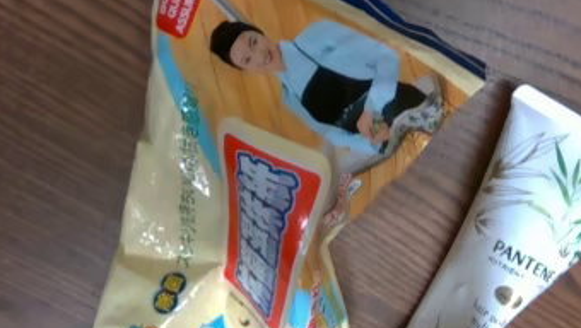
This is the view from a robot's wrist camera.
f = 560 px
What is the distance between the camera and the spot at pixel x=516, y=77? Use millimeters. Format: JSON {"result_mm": 249}
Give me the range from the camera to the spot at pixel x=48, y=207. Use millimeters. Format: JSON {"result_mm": 281}
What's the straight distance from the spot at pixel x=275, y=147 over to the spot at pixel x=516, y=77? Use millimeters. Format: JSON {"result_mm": 123}
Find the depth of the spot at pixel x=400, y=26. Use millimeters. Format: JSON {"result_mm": 224}
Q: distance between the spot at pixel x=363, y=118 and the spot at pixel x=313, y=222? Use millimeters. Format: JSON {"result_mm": 44}
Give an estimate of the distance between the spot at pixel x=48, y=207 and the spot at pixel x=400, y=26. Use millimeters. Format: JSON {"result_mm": 184}
